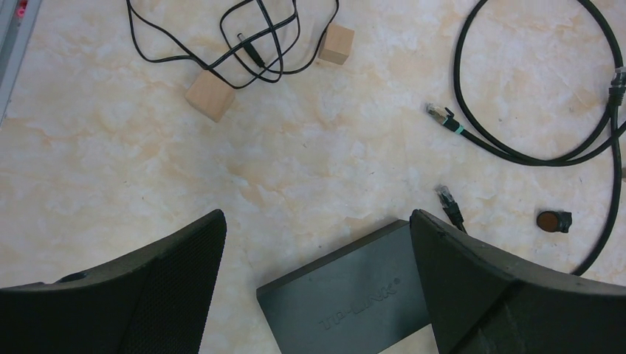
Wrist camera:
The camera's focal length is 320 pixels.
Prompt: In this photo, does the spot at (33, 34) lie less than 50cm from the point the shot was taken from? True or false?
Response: true

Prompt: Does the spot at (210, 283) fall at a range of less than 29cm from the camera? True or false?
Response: true

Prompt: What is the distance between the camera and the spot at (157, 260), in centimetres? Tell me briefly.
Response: 8.7cm from the camera.

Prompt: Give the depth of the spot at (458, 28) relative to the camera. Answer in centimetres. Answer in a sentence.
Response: Its depth is about 34.9cm.

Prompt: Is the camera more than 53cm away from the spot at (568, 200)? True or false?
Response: false

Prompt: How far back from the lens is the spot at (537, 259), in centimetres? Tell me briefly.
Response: Estimated at 36.2cm.

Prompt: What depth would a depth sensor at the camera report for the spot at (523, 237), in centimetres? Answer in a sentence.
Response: That's 35.9cm.

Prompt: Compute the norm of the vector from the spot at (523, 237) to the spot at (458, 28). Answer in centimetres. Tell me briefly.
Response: roughly 24.6cm

